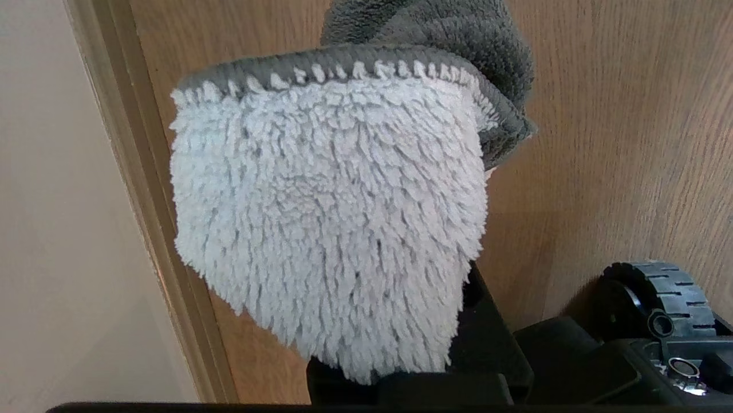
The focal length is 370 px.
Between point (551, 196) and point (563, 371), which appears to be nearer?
point (563, 371)

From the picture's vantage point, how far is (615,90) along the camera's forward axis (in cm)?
42.7

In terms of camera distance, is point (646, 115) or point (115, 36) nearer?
point (115, 36)

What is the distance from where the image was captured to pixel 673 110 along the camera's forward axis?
43.5cm

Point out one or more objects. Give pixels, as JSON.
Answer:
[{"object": "cloth", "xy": [326, 218]}]

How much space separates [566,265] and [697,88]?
259 millimetres

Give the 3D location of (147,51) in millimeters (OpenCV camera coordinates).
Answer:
(-245, -181, 412)

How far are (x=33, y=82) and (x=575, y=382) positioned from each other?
0.54 metres

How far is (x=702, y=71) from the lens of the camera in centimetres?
41.7

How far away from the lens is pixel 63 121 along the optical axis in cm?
32.2

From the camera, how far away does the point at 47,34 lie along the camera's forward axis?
308 mm

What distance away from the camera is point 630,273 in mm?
464

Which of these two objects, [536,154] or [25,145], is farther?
[536,154]

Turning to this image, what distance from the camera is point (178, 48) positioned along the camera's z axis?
0.41m

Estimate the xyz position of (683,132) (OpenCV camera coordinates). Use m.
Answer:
(0.381, -0.099, 0.446)

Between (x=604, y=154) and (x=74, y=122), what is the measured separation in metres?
0.57

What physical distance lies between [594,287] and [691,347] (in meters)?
0.15

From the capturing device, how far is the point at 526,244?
0.51m
